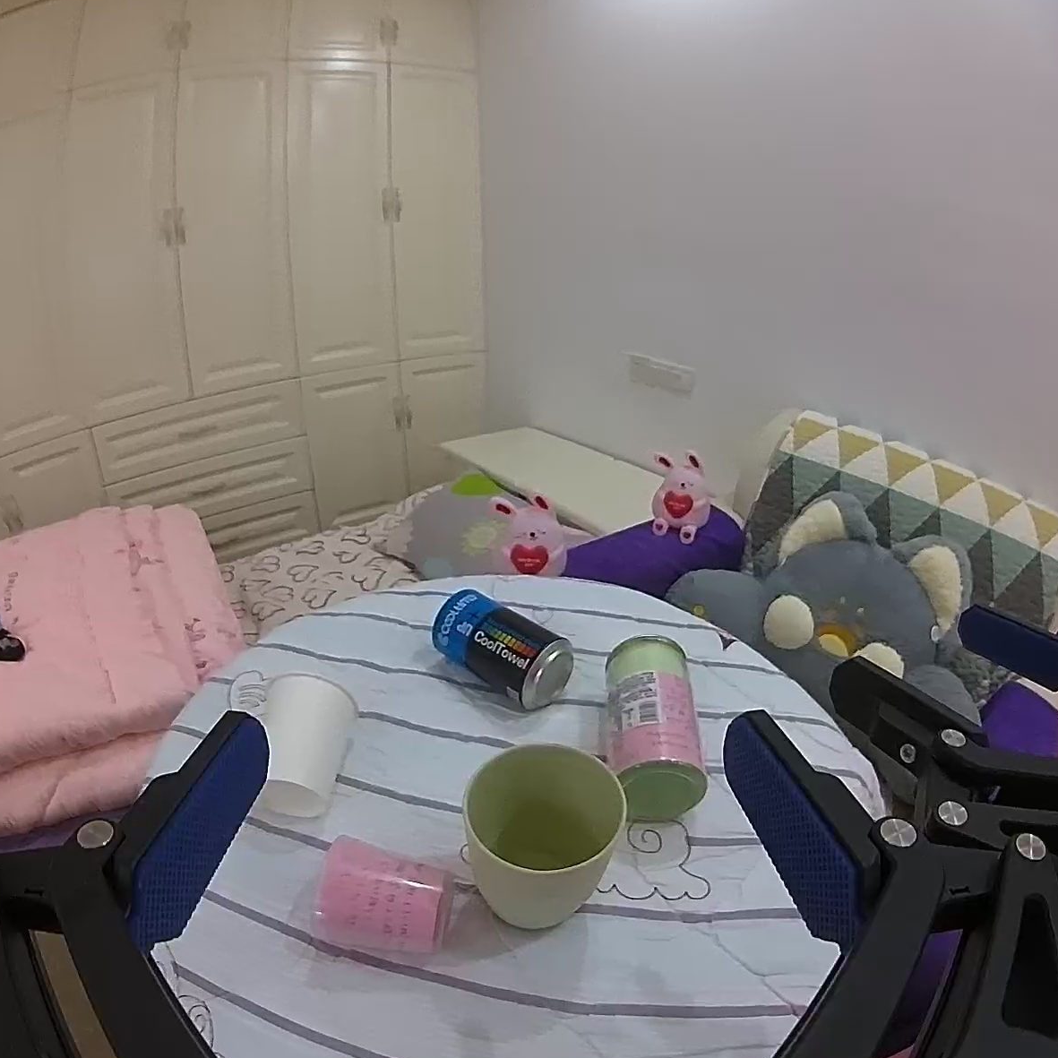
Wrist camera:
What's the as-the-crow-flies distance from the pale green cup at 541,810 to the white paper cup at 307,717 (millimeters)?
The pale green cup at 541,810 and the white paper cup at 307,717 are 170 mm apart.

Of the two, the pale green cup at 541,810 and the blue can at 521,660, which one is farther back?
Of the pair the pale green cup at 541,810 and the blue can at 521,660, the one farther out is the blue can.

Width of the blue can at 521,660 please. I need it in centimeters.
The blue can at 521,660 measures 6.2 cm across.

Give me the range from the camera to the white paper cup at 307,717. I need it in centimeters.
The white paper cup at 307,717 lies at roughly 35.4 cm from the camera.

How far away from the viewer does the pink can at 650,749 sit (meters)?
The depth of the pink can at 650,749 is 0.318 m.

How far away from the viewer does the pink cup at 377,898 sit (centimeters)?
The range from the camera to the pink cup at 377,898 is 24.1 cm.

